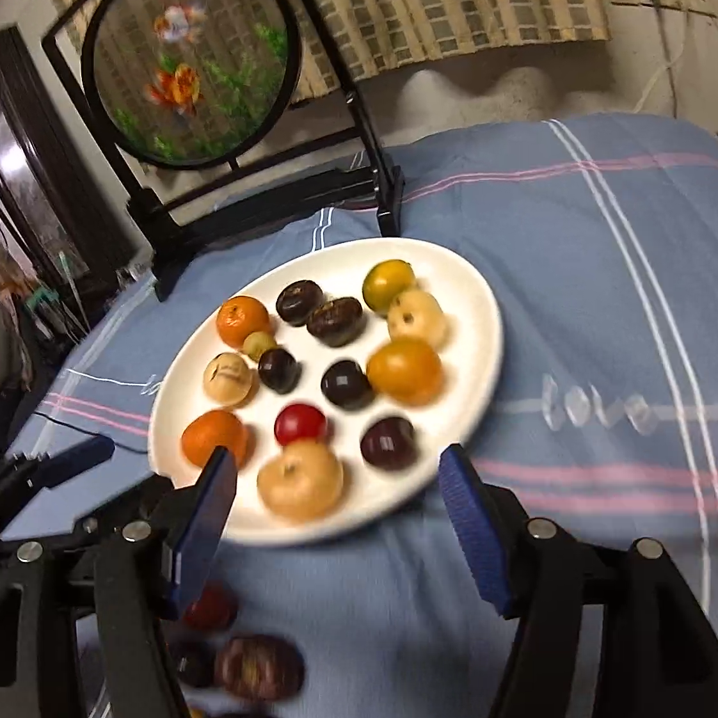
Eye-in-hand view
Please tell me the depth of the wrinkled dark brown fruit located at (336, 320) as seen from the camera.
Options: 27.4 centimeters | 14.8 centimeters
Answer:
27.4 centimeters
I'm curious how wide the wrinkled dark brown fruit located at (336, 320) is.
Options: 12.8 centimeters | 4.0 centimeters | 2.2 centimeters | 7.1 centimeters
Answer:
4.0 centimeters
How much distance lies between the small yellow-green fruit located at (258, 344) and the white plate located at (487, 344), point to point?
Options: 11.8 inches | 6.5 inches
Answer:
6.5 inches
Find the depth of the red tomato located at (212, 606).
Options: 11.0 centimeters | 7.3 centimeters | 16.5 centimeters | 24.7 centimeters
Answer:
16.5 centimeters
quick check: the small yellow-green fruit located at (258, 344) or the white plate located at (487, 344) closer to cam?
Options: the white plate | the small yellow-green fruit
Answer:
the white plate
